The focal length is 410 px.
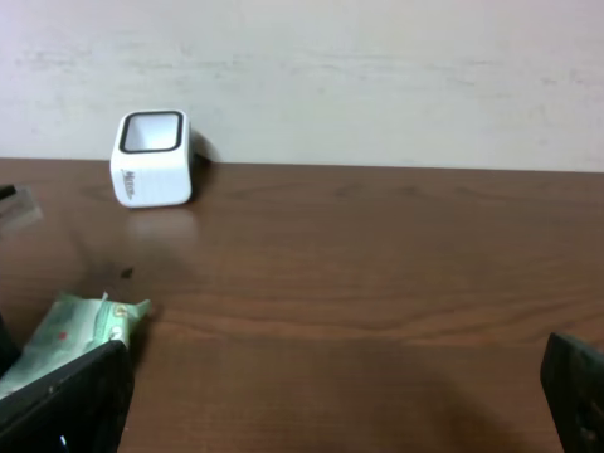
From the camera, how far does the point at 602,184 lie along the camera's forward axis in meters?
0.532

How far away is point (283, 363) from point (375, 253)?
6.26 inches

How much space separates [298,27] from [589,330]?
44.7 centimetres

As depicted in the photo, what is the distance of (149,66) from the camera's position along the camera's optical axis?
0.545 metres

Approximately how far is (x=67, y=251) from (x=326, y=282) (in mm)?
265

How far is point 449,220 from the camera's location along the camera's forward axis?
1.506ft

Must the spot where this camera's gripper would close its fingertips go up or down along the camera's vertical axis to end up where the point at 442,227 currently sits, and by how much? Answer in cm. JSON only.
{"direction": "up", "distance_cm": 3.4}

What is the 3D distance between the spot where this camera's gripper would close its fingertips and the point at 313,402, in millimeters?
192

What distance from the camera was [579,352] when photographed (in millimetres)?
80

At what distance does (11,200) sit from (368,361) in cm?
26.1

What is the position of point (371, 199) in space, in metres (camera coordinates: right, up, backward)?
(0.088, 0.034, -0.508)

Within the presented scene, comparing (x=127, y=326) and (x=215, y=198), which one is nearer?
(x=127, y=326)

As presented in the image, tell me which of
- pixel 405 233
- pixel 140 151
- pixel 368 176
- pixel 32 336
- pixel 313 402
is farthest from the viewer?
pixel 368 176

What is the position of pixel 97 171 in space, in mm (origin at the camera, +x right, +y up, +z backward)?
(-286, 77, -591)

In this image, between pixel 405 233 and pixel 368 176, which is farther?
pixel 368 176

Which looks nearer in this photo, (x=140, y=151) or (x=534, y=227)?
(x=534, y=227)

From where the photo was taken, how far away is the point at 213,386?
282 mm

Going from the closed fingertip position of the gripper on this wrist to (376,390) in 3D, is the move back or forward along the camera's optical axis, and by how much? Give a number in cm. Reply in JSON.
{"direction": "forward", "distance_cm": 17.9}

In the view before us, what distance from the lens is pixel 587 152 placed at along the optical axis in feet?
1.786

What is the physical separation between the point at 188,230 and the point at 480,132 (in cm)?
40.3

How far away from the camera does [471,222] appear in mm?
455

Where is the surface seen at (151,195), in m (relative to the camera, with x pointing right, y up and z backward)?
(-0.173, 0.036, -0.484)

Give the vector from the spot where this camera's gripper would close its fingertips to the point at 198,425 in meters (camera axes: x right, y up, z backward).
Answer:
(-0.071, -0.090, -0.164)

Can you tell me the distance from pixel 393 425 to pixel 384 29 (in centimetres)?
44.0

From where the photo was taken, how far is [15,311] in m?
0.354

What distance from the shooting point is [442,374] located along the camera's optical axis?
0.282 m

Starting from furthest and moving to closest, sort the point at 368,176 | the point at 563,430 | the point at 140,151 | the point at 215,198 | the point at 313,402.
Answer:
the point at 368,176 → the point at 215,198 → the point at 140,151 → the point at 313,402 → the point at 563,430
